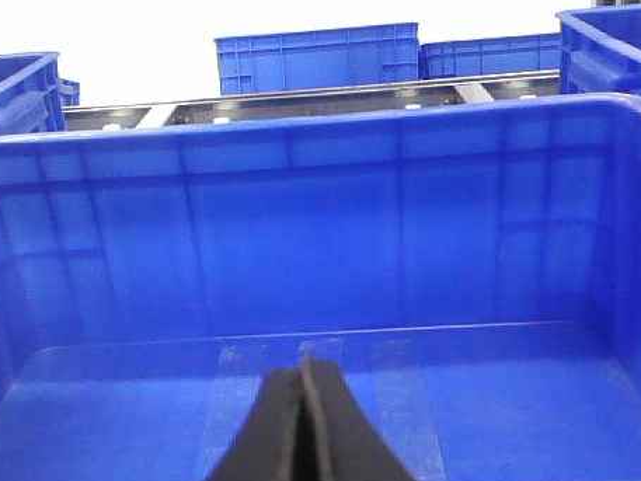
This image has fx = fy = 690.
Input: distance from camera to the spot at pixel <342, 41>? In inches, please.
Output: 58.1
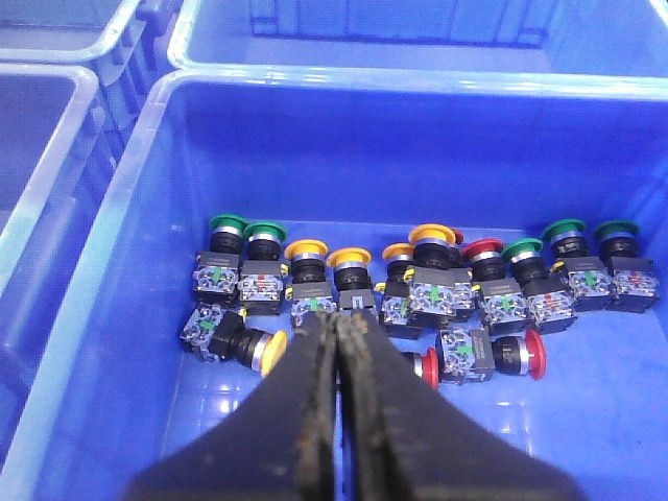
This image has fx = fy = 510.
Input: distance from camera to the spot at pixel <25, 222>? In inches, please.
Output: 11.2
